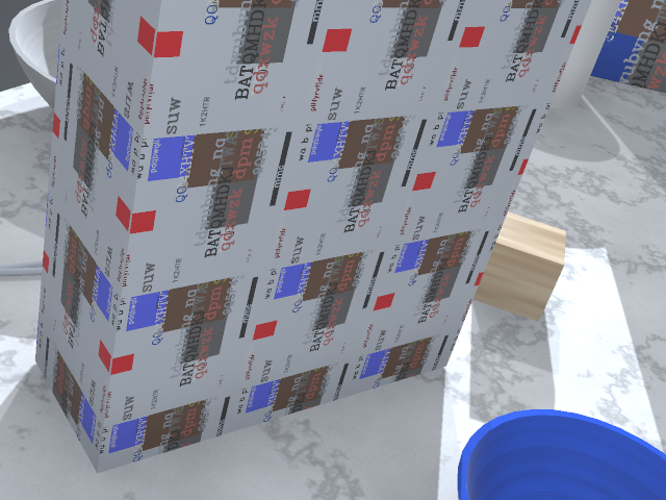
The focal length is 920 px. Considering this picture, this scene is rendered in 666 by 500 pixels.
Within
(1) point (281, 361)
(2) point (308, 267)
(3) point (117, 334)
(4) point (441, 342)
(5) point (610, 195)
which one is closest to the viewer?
(3) point (117, 334)

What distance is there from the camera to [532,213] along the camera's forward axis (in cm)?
52.2

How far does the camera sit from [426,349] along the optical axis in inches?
14.48

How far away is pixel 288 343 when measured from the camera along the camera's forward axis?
314 mm

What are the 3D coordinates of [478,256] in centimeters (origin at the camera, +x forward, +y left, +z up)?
(35.0, -5.5, -0.3)

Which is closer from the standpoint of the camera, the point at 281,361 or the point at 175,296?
the point at 175,296

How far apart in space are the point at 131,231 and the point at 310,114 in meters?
0.060

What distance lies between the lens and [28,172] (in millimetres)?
434

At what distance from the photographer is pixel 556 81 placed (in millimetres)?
314

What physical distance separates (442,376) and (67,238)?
0.169 meters

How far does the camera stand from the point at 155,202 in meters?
0.244

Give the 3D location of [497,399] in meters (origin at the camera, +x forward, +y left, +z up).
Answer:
(0.376, -0.068, -0.061)

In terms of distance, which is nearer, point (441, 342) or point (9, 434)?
point (9, 434)

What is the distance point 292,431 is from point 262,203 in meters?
0.103

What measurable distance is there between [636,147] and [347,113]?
1.415 feet

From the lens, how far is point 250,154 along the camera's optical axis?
254 millimetres

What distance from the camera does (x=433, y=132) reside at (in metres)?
0.293
